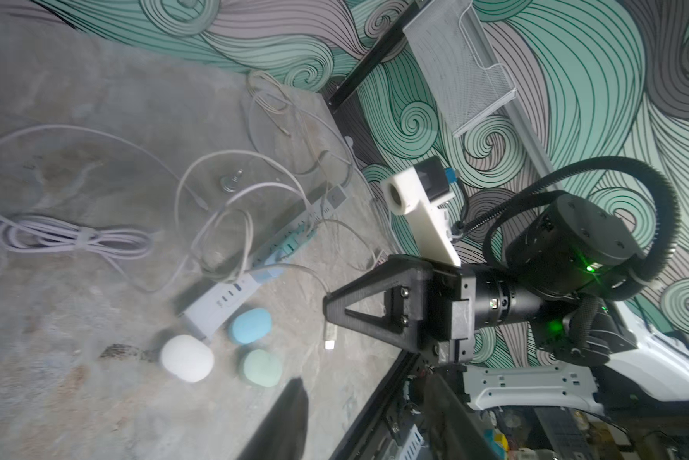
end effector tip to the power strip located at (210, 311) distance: 319 millimetres
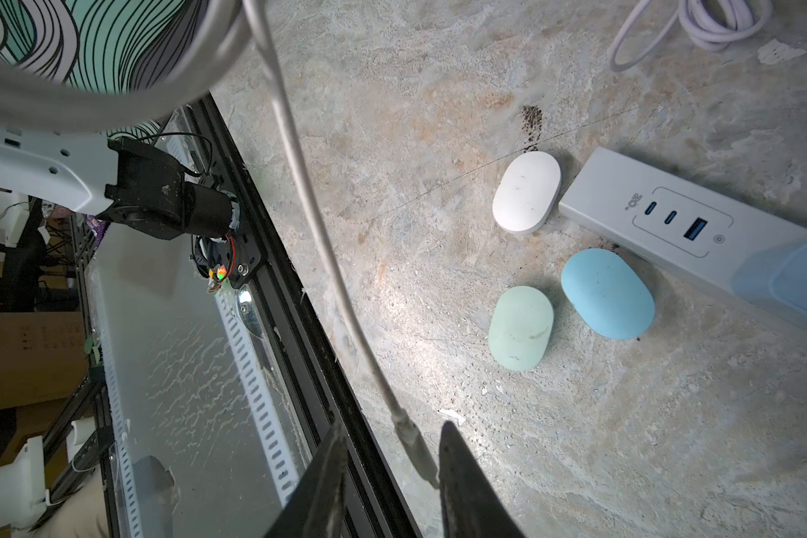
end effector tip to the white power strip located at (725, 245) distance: 215 millimetres
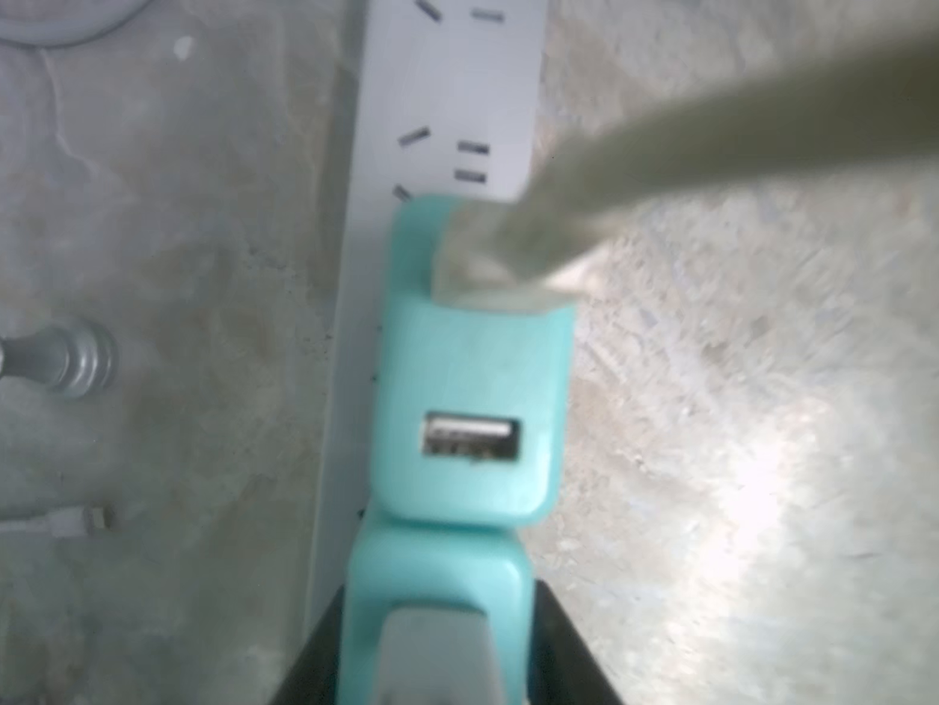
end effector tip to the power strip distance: 114 millimetres
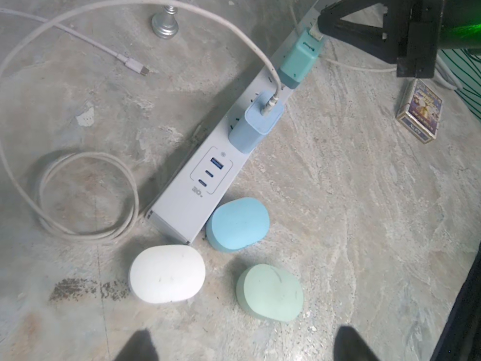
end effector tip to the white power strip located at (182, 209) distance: 185 millimetres
